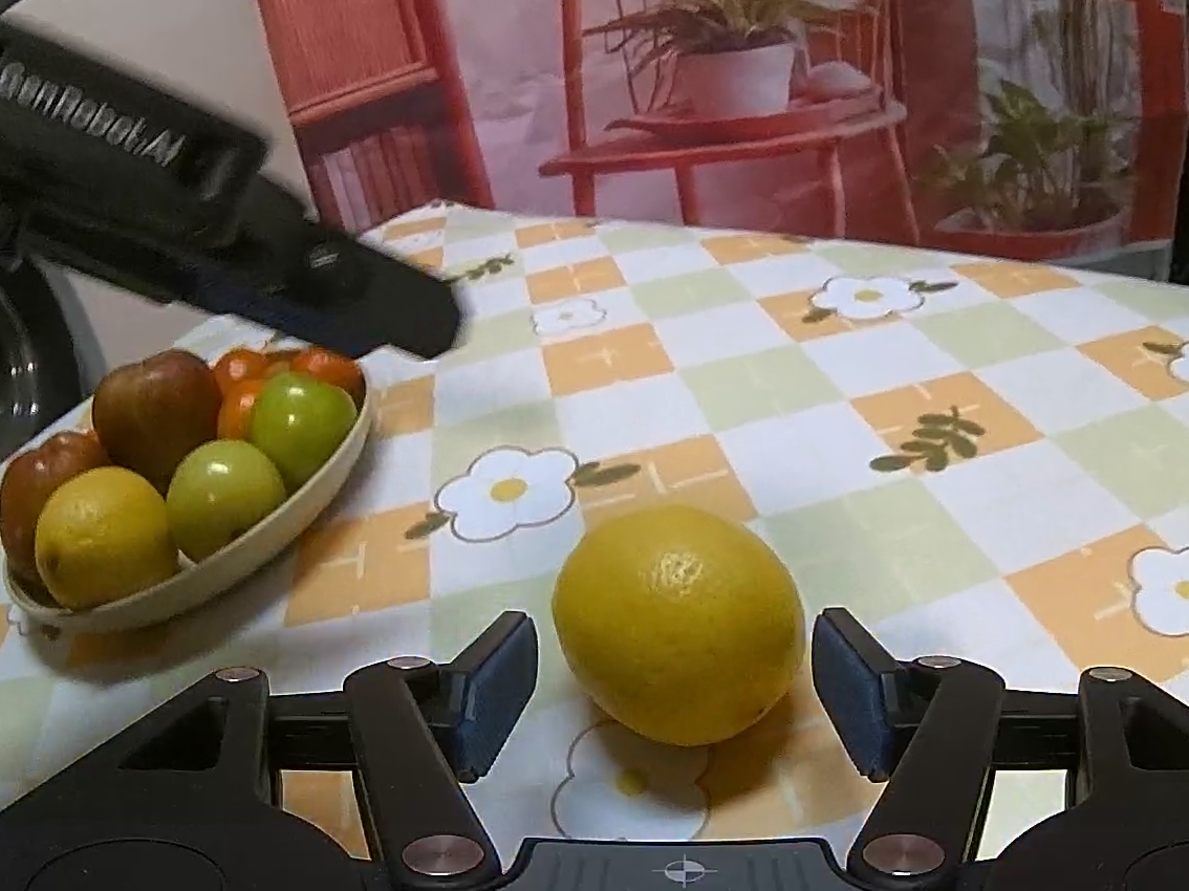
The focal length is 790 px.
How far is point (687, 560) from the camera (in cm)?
14.7
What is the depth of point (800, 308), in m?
0.378
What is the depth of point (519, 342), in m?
0.394
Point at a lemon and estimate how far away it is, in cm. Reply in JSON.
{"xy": [678, 620], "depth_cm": 14.2}
